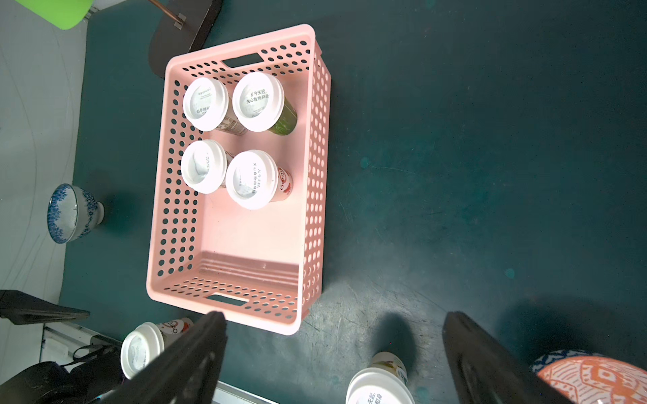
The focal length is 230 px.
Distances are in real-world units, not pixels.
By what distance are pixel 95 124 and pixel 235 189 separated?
57.1 centimetres

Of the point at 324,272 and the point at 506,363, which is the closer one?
the point at 506,363

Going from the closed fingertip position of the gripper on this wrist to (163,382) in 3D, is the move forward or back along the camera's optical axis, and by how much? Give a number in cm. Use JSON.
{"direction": "back", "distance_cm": 3.0}

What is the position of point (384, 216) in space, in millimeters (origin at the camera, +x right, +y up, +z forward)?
(73, -24, 306)

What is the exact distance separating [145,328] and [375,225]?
1.252 feet

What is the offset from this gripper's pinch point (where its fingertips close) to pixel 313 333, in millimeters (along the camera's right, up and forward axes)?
(-24, -131, 230)

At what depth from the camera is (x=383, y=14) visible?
0.33 meters

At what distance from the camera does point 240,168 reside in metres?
0.30

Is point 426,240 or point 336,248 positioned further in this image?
point 336,248

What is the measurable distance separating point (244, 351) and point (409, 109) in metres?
0.42

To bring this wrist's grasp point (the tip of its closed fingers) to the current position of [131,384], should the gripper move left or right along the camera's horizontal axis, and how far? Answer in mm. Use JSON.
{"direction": "left", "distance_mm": 54}

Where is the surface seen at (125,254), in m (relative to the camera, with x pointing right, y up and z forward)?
(-0.444, -0.114, 0.489)

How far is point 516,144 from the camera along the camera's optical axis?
10.30 inches

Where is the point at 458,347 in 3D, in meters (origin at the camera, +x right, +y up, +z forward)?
(0.050, -0.055, 0.088)

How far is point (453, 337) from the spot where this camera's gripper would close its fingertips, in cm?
4.9

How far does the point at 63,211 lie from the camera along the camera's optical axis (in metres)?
0.49

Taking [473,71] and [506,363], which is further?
[473,71]

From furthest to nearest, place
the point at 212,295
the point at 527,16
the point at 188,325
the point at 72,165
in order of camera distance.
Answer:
the point at 72,165 → the point at 188,325 → the point at 212,295 → the point at 527,16

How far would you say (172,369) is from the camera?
0.224ft

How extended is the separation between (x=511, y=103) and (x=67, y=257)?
946mm

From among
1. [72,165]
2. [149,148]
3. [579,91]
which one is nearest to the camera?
[579,91]

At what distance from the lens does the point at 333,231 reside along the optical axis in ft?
1.08

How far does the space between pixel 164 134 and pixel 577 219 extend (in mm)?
532

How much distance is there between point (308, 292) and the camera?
28.1cm

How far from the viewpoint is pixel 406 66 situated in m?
0.31

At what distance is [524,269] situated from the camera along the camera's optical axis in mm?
249

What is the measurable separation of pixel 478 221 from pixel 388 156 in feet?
0.43
